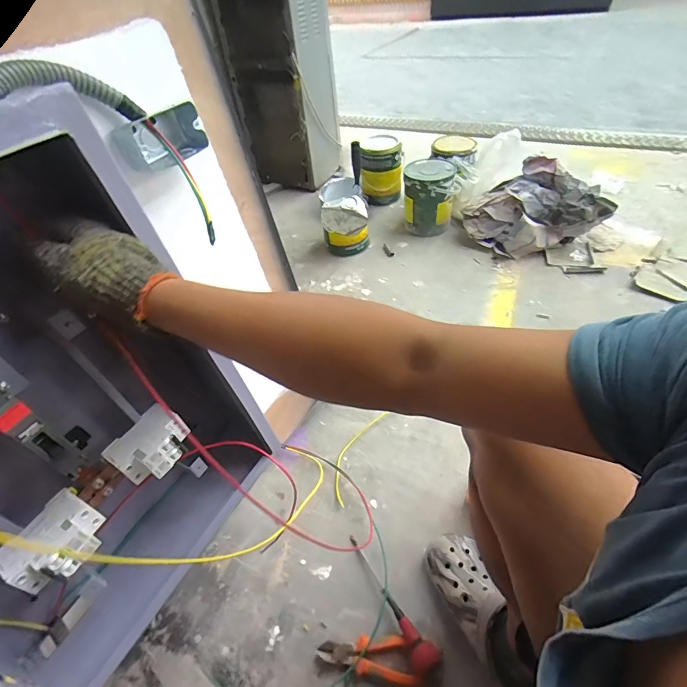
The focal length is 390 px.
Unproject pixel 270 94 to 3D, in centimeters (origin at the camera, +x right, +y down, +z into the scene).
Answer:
(-28.0, -95.8, 149.4)

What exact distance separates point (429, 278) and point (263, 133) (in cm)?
98.2

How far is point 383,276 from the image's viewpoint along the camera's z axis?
48.73 inches

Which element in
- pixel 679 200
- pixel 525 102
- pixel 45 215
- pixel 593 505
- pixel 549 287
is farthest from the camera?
pixel 525 102

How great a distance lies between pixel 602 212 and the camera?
1219 millimetres

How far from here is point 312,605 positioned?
641mm

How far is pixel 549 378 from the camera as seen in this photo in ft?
0.750

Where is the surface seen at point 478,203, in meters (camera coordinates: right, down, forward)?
(0.448, -0.467, 1.290)

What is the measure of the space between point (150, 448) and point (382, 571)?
0.435m

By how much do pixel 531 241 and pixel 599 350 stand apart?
1.117m

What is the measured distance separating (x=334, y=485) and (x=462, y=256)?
0.856 metres

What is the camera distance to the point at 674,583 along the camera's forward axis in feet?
0.543

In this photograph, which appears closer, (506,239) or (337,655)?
(337,655)

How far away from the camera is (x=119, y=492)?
0.461 metres

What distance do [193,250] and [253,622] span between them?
0.606 metres

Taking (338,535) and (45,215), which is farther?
(338,535)

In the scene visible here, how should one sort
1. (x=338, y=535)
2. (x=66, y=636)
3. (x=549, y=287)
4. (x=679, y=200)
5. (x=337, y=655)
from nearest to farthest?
(x=66, y=636) < (x=337, y=655) < (x=338, y=535) < (x=549, y=287) < (x=679, y=200)

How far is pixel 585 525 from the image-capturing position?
0.334 metres

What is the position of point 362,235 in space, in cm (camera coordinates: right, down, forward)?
(6.1, -35.6, 127.9)

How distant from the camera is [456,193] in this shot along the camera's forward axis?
1.300 m

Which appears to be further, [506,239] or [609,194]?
[609,194]

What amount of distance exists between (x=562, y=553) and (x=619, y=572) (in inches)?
7.00

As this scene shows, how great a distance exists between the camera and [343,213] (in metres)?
1.180
